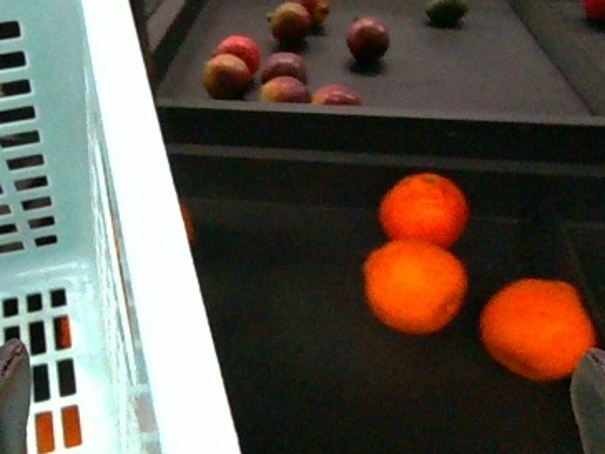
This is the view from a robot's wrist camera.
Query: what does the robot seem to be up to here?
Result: probably sorting or picking fruit
Query: Tell me how much more distant the oranges seen at [413, 285] is than pixel [201, 391].
Result: 19.2 inches
Query: Camera distance of pixel [22, 370]?
Result: 3.7 inches
Query: between pixel [60, 406] and pixel [454, 271] which is further from camera
Result: pixel [454, 271]
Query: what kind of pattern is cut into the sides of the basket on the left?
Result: rows of small rectangular slots
Query: distance from pixel [185, 321] to the oranges seen at [413, 285]?
Result: 19.5 inches
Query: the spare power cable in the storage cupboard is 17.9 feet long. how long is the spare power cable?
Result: the spare power cable is 17.9 feet long.
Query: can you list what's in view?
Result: there's a pale slotted basket, some orange fruits, some reddish-purple fruits, a green item at the back, dark trays and bits of the gripper at the edges.
